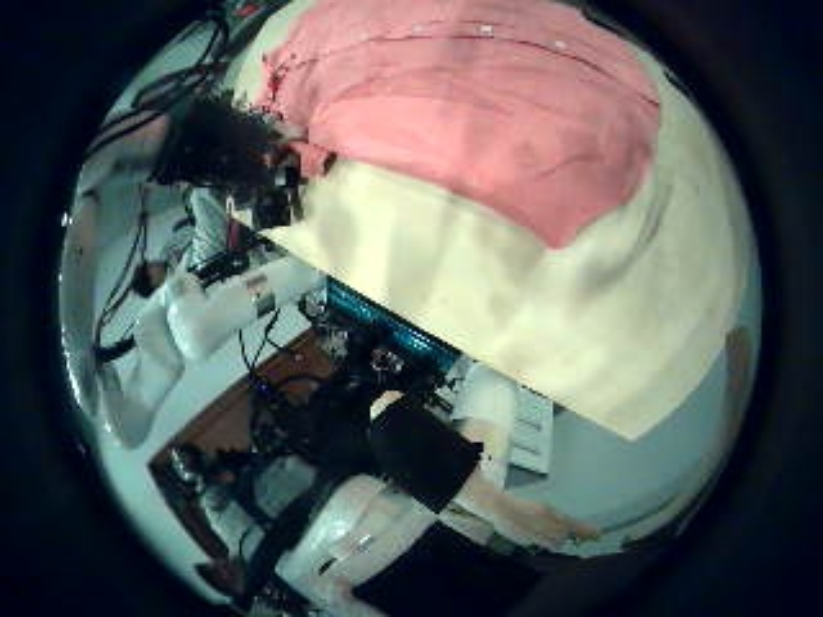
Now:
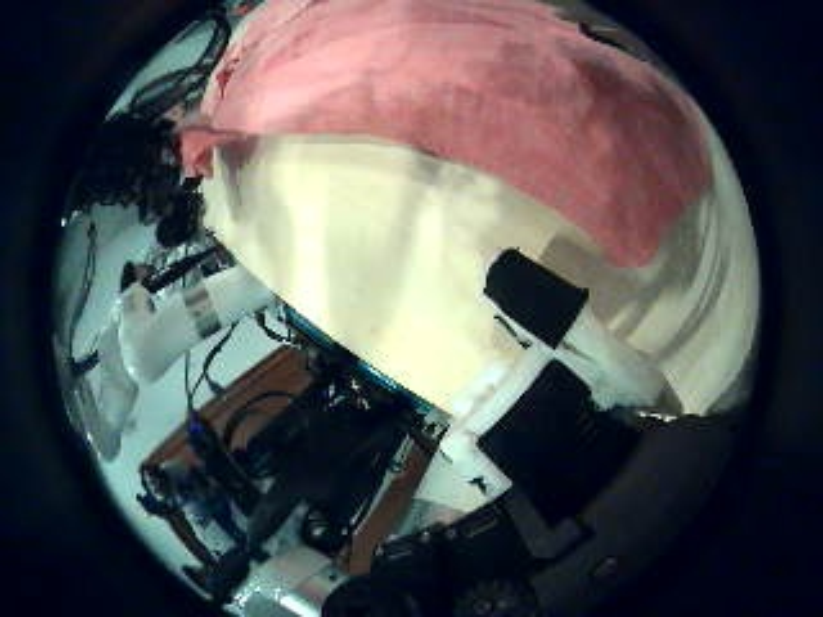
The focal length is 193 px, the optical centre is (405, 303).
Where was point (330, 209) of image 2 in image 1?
[398, 219]
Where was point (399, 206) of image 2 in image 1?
[446, 222]
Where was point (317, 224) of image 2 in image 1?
[386, 227]
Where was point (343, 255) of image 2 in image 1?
[405, 248]
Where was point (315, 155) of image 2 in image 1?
[387, 182]
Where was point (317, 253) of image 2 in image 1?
[383, 246]
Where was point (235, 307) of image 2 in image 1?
[289, 290]
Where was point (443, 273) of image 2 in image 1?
[470, 259]
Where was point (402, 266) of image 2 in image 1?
[445, 255]
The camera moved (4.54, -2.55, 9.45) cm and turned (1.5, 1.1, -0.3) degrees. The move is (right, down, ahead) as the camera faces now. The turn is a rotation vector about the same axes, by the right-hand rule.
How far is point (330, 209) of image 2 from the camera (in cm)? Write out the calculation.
Match in image 1: (398, 219)
Lens distortion: too large to triangulate
Estimated depth ≈ 13.4 cm
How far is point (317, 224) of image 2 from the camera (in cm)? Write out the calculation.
Match in image 1: (386, 227)
Lens distortion: too large to triangulate
Estimated depth ≈ 14.7 cm
